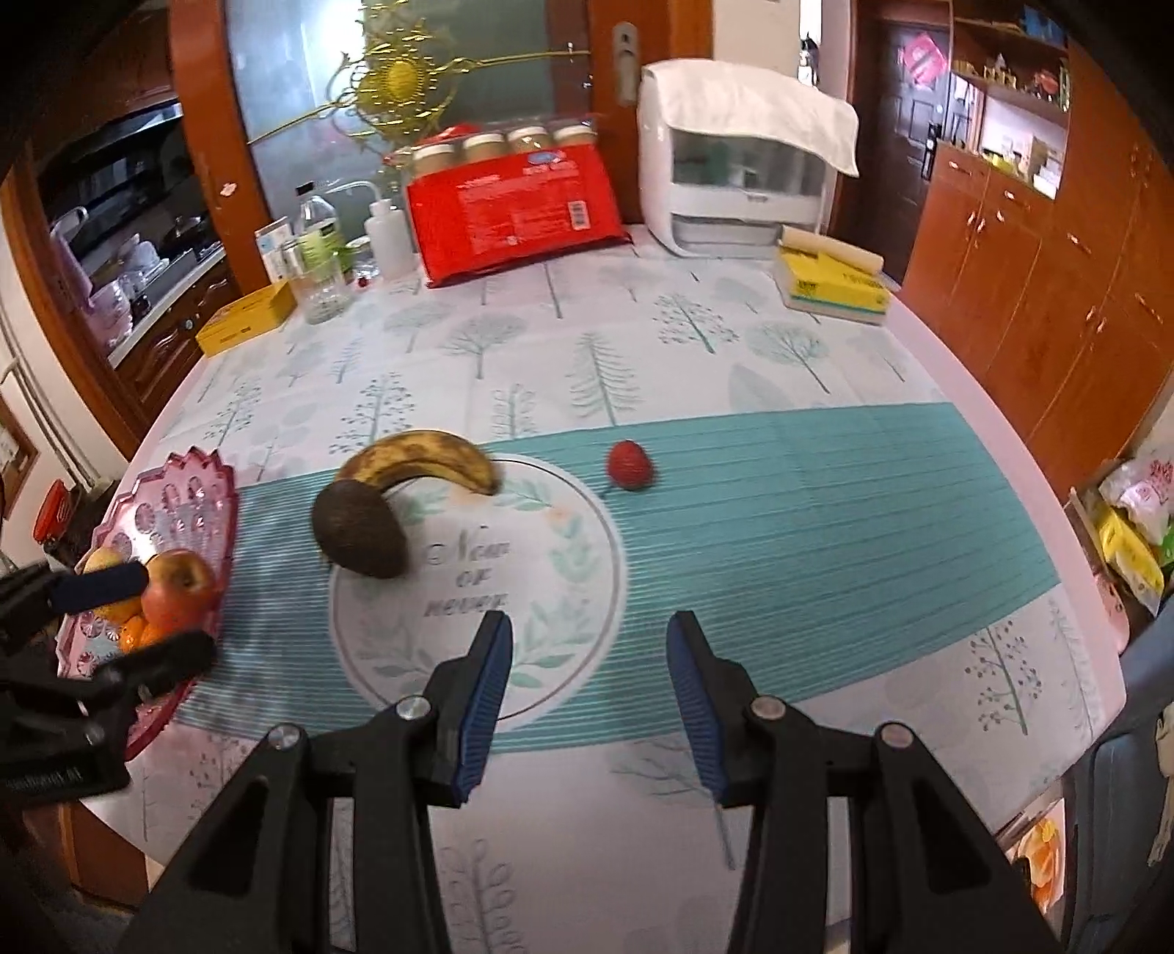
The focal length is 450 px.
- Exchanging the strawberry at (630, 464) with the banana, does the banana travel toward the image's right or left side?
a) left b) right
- b)
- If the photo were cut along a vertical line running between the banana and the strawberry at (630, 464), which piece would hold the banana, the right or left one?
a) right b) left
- b)
